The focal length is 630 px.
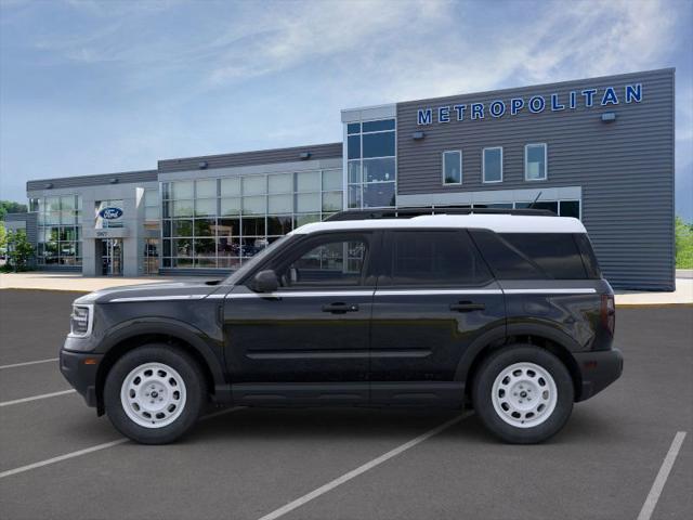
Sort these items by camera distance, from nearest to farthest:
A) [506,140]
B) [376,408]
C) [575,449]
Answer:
[575,449]
[376,408]
[506,140]

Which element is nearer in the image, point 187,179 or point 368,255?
point 368,255

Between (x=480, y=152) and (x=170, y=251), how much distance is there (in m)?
20.5

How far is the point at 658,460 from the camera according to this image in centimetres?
477

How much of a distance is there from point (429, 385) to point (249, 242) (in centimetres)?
3076

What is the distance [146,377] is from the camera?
17.2ft

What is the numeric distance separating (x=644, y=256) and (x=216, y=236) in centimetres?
2260

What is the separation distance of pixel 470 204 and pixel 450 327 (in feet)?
73.7

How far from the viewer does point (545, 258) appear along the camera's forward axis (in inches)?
212

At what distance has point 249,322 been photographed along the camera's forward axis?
5.18 metres

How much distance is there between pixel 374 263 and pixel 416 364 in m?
0.91

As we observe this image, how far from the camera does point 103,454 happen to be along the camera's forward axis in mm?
4988

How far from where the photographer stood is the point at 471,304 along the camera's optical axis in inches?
205

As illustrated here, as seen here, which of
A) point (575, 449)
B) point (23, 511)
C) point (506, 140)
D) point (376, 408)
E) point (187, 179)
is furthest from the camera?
point (187, 179)

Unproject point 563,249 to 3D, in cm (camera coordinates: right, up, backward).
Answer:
(184, 9, -538)

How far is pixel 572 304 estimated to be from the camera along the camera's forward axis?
5.25 metres

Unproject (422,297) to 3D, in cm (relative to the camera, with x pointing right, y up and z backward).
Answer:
(63, -31, -521)

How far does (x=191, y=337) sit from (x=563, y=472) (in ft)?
9.94

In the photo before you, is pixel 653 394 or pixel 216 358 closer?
pixel 216 358

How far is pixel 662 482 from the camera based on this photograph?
4.31 meters

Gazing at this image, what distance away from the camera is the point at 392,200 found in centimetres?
2884

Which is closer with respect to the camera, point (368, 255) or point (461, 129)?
point (368, 255)

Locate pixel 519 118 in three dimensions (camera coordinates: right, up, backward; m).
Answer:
(7.05, 5.77, -25.91)
